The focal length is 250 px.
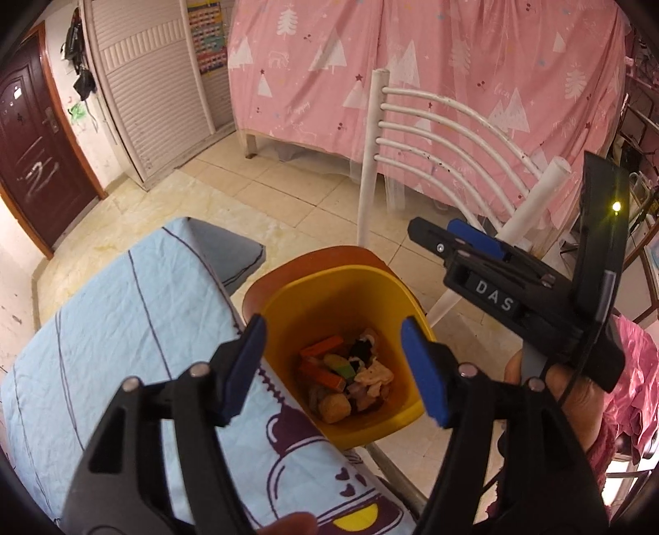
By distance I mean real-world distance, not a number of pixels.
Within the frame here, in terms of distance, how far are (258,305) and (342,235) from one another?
743 mm

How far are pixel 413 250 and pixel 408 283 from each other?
0.192 m

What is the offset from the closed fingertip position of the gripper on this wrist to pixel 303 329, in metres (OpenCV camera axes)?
(-0.052, 0.084, 0.296)

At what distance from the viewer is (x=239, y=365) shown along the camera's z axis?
8.1 cm

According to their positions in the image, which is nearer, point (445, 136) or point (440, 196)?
point (445, 136)

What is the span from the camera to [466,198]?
0.972 m

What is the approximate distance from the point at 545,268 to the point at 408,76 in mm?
1042

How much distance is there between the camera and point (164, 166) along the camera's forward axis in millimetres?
1593

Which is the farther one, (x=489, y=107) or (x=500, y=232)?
(x=489, y=107)

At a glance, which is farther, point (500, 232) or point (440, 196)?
point (440, 196)

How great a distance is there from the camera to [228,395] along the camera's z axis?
6.8 centimetres

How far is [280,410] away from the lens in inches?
6.04

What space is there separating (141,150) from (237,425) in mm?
2019

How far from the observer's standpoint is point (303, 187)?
1.459 metres

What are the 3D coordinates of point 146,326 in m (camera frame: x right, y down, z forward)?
(-0.176, 0.063, 0.185)

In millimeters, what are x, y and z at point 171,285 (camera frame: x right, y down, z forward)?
(-158, 25, 210)

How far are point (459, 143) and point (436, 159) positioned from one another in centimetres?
69.2

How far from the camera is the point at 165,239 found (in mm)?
245

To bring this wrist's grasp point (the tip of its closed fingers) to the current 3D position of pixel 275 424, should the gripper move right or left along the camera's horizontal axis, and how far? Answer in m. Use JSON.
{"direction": "left", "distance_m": 0.040}

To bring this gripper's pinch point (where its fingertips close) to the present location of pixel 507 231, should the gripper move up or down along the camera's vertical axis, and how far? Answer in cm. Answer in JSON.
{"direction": "up", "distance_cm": 7.6}

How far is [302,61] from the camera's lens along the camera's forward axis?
975 mm

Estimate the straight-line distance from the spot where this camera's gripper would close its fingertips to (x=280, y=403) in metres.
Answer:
0.082

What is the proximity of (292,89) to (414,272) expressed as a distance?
3.666 ft

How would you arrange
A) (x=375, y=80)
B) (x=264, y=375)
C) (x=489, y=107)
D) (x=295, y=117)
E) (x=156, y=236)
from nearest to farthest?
(x=264, y=375) → (x=156, y=236) → (x=375, y=80) → (x=489, y=107) → (x=295, y=117)

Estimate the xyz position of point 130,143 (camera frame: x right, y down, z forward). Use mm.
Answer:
(-1443, -832, 1224)

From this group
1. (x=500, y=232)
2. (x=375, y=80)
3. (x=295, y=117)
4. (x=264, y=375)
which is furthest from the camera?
(x=295, y=117)

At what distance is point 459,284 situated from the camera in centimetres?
11.5
